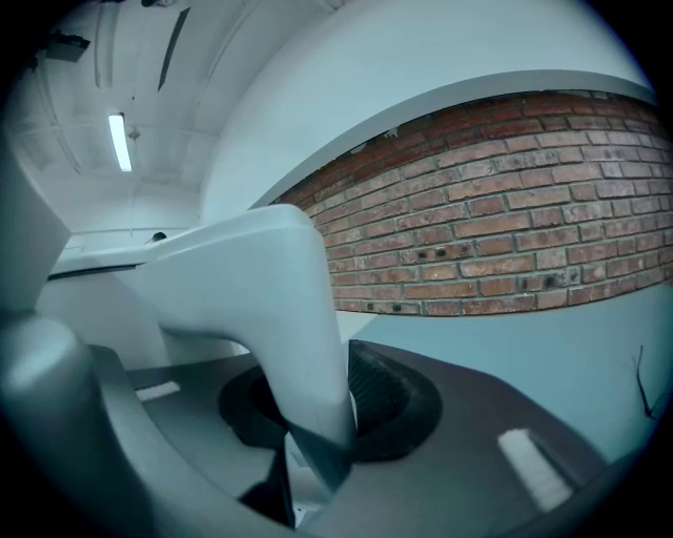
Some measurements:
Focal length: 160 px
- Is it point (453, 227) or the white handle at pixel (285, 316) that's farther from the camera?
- Point (453, 227)
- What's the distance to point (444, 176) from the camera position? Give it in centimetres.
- ~39.9cm
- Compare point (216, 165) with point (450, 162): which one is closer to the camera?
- Point (450, 162)
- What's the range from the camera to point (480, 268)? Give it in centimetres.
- ~36.3cm
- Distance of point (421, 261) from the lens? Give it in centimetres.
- ~47.5cm
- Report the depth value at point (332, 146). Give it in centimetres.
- ~52.3cm
